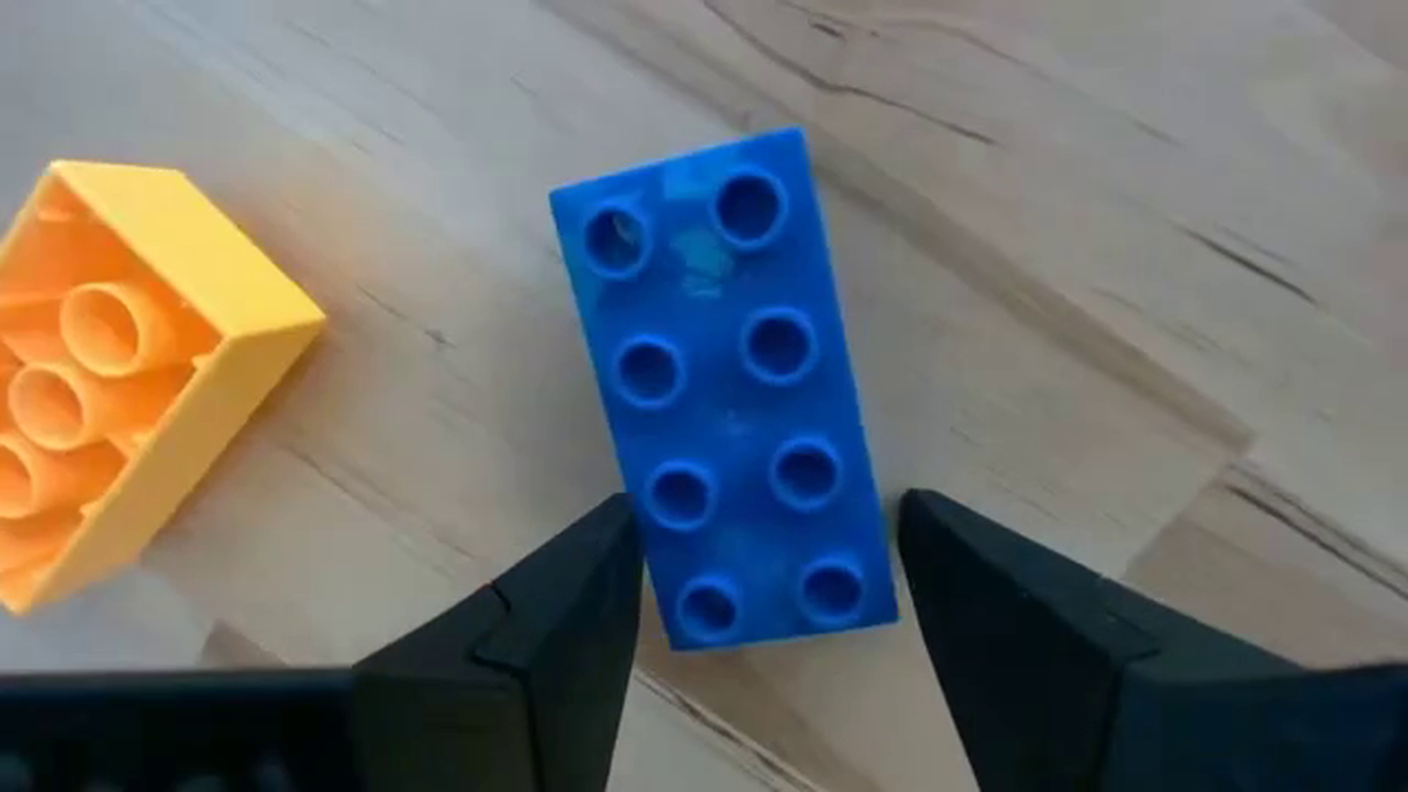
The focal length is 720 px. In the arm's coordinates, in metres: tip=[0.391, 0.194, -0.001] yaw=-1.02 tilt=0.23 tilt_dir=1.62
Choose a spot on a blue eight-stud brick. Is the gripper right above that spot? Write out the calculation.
Blue eight-stud brick: at (727, 383)
Spot straight below the gripper: (785, 519)
Offset right in the image: about -0.006 m
Offset up in the image: about 0.025 m
Image right, in the arm's axes = (cos(yaw), sin(yaw)) = (cos(-1.02), sin(-1.02)) = (0.523, -0.852)
Image up, in the arm's axes = (-sin(yaw), cos(yaw)) = (0.852, 0.523)
Move = offset right * image right + offset up * image up = -0.006 * (0.523, -0.852) + 0.025 * (0.852, 0.523) = (0.018, 0.018) m
Goal = tip + move = (0.391, 0.194) + (0.018, 0.018) = (0.409, 0.212) m
Distance to move = sqrt(0.018^2 + 0.018^2) = 0.025 m
Lined up (within 0.02 m)? 0.025 >= 0.02, so no
